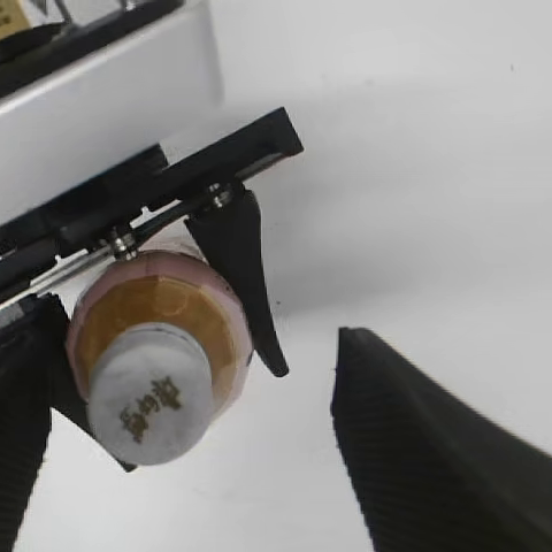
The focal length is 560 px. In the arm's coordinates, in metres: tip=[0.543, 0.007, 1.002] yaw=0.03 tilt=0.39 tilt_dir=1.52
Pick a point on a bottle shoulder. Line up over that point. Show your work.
Bottle shoulder: at (163, 305)
Spot straight below the gripper: (193, 357)
Error right in the image: about -0.007 m
Error up in the image: about 0.007 m
Image right, in the arm's axes = (cos(yaw), sin(yaw)) = (cos(0.03), sin(0.03)) = (1.000, 0.030)
Image up, in the arm's axes = (-sin(yaw), cos(yaw)) = (-0.030, 1.000)
Move = error right * image right + error up * image up = -0.007 * (1.000, 0.030) + 0.007 * (-0.030, 1.000) = (-0.007, 0.007) m
Target = tip + move = (0.543, 0.007) + (-0.007, 0.007) = (0.536, 0.014) m
Distance to move = sqrt((-0.007)^2 + 0.007^2) = 0.010 m
Lined up to begin with (within 0.02 m)? 0.010 < 0.02, so yes
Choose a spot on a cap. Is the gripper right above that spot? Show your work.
Cap: at (150, 404)
Spot straight below the gripper: (193, 357)
Error right in the image: about -0.010 m
Error up in the image: about -0.011 m
Image right, in the arm's axes = (cos(yaw), sin(yaw)) = (cos(0.03), sin(0.03)) = (1.000, 0.030)
Image up, in the arm's axes = (-sin(yaw), cos(yaw)) = (-0.030, 1.000)
Move = error right * image right + error up * image up = -0.010 * (1.000, 0.030) + (-0.011) * (-0.030, 1.000) = (-0.010, -0.011) m
Target = tip + move = (0.543, 0.007) + (-0.010, -0.011) = (0.533, -0.004) m
Distance to move = sqrt((-0.010)^2 + (-0.011)^2) = 0.015 m
Lined up (within 0.02 m)? 0.015 < 0.02, so yes
